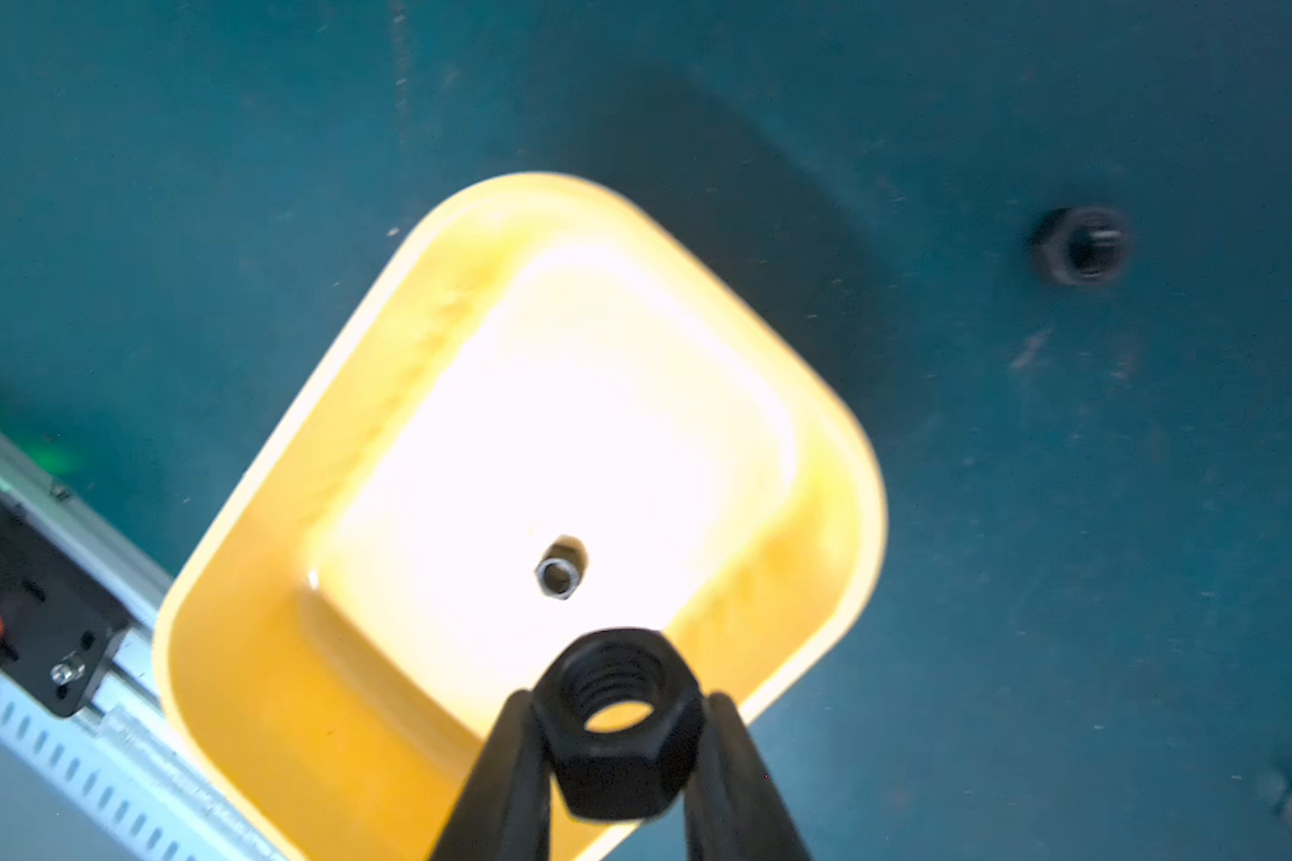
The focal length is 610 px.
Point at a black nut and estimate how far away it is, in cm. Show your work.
Pixel: (626, 771)
Edge pixels: (548, 749), (701, 699)
Span in pixels = √((701 - 548)² + (749 - 699)²) = 161 px
Real span ≈ 2.2 cm
Distance from the camera = focal length × real span / span in pixels = 610 × 2.2 / 161 = 8.3 cm
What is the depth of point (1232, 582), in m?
0.213
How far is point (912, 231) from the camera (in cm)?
21.4
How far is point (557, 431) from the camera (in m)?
0.244
